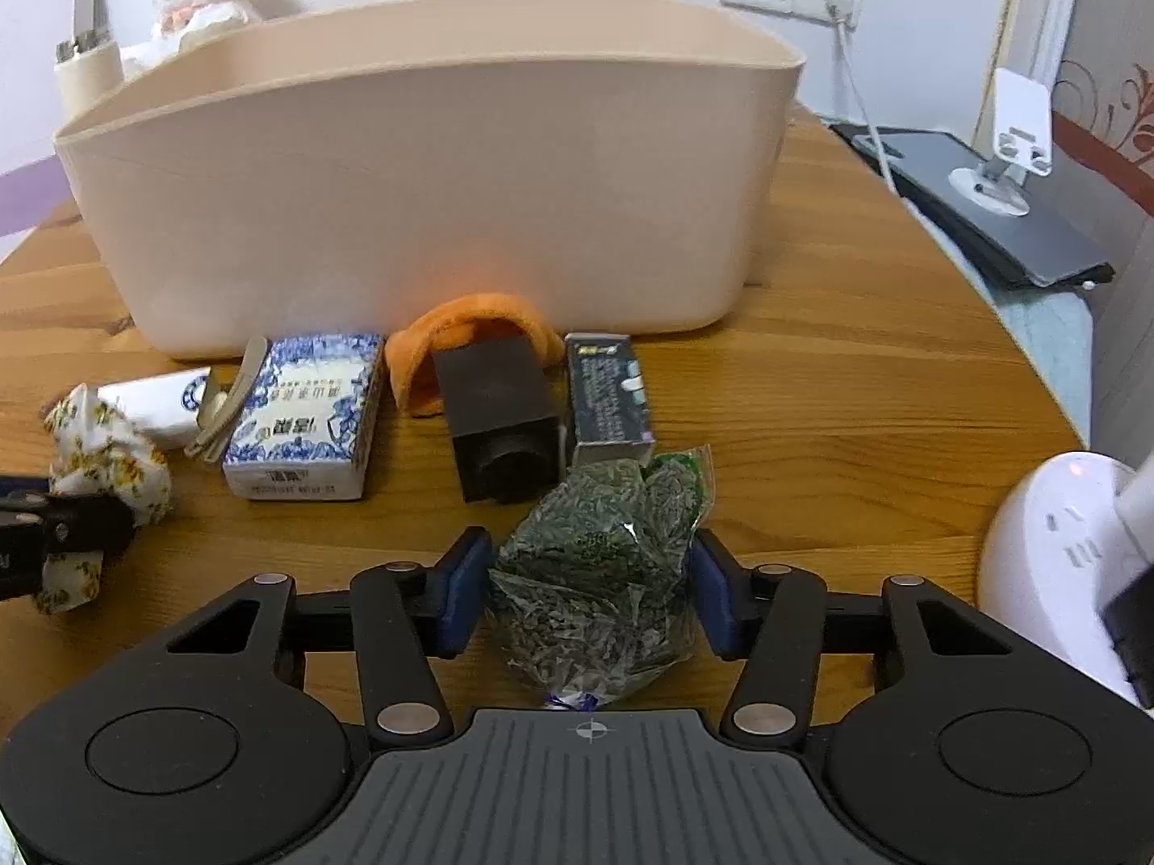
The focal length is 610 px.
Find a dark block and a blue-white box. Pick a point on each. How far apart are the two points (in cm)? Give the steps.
Dark block: pixel (502, 417), depth: about 17.4 cm
Blue-white box: pixel (304, 428), depth: about 17.8 cm
Difference in the image plane: about 6.6 cm
Depth difference = 17.8 - 17.4 = 0.4 cm
Straight-line distance = sqrt(difference in the image plane^2 + depth difference^2) = sqrt(6.6^2 + 0.4^2) = 6.6 cm
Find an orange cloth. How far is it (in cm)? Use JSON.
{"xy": [483, 315], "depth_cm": 19.5}
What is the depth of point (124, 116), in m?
0.199
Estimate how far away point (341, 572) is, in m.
0.169
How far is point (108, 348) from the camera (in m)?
0.241
